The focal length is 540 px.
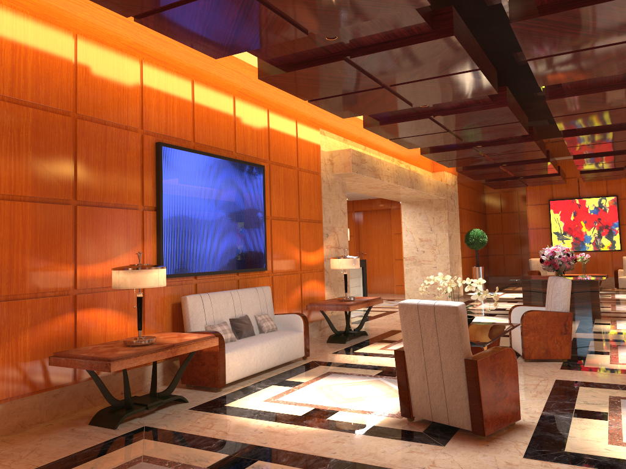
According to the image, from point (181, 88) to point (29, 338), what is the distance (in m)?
3.13

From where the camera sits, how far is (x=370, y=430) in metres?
4.07

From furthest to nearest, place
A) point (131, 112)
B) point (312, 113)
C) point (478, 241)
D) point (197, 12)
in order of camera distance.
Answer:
point (478, 241) → point (312, 113) → point (131, 112) → point (197, 12)

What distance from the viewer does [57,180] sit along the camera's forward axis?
186 inches

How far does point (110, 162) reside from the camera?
5248 mm

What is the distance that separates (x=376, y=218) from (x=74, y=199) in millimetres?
13370

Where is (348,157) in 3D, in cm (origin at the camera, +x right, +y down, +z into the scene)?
(62, -98, 949)

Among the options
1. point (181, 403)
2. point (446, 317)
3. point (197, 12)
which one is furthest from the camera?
point (181, 403)

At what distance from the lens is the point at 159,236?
5.70 metres

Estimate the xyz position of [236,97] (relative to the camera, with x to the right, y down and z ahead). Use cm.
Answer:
(-100, -152, 714)

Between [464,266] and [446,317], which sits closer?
[446,317]

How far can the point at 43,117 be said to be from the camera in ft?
15.3

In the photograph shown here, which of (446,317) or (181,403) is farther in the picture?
(181,403)

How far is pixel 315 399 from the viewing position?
5.00 metres

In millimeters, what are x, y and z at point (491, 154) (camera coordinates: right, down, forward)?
(3698, -1214, 11202)

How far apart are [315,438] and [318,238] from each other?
508 centimetres

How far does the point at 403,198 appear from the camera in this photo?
47.5 ft

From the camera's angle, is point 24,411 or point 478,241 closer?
point 24,411

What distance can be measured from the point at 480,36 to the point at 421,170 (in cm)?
710

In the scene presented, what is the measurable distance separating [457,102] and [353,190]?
16.3 ft

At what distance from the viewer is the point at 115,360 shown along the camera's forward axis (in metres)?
4.11

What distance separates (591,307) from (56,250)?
9.07m

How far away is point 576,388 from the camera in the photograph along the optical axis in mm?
5086
